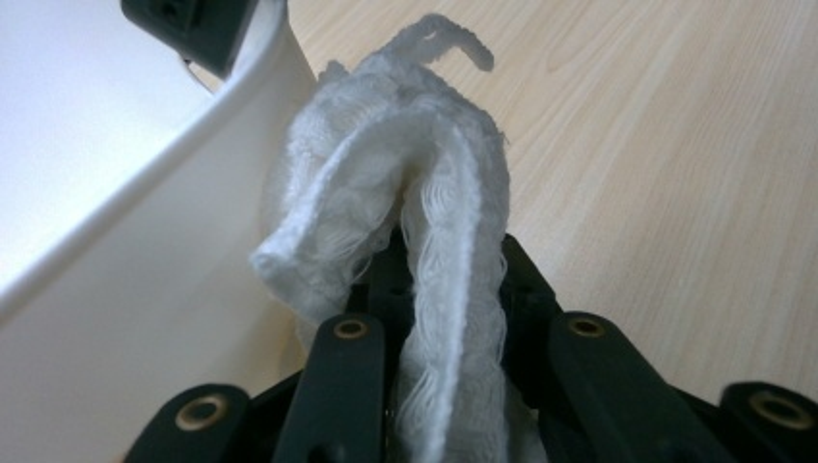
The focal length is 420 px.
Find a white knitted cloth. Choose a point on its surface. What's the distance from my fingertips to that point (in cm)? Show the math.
Where the fingertips would meet: pixel (444, 259), depth: about 11.4 cm
White knitted cloth: pixel (406, 193), depth: about 8.6 cm
Forward = object depth - fingertip depth = 8.6 - 11.4 = -2.8 cm
Right of the fingertips: about -1.0 cm
Down from the fingertips: about -1.5 cm
Total distance = sqrt(forward^2 + right^2 + down^2) = sqrt((-2.8)^2 + (-1.0)^2 + (-1.5)^2) = 3.3 cm
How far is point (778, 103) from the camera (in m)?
0.213
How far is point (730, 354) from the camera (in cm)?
15.8
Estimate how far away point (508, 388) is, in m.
0.080
